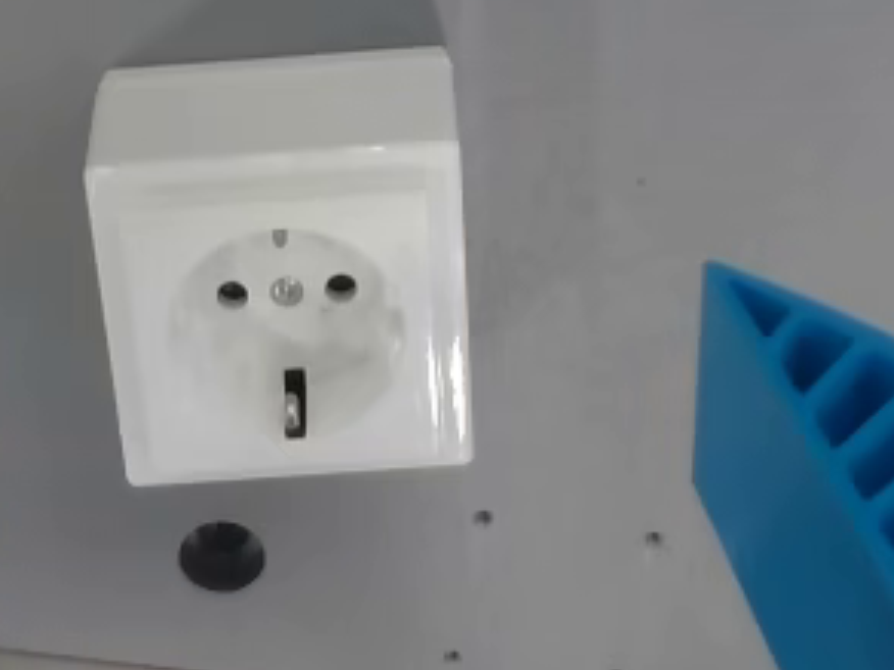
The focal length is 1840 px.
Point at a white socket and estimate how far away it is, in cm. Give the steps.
Location: (277, 218)
Endpoints: (264, 62), (294, 471)
Apparent size = sqrt((294 - 264)**2 + (471 - 62)**2) = 410 px
Actual size ~ 7.3 cm
Depth = focal length * actual size / apparent size = 1840 * 7.3 / 410 = 32.8 cm
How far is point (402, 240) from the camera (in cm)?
30.4
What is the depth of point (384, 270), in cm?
30.7
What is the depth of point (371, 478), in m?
0.38
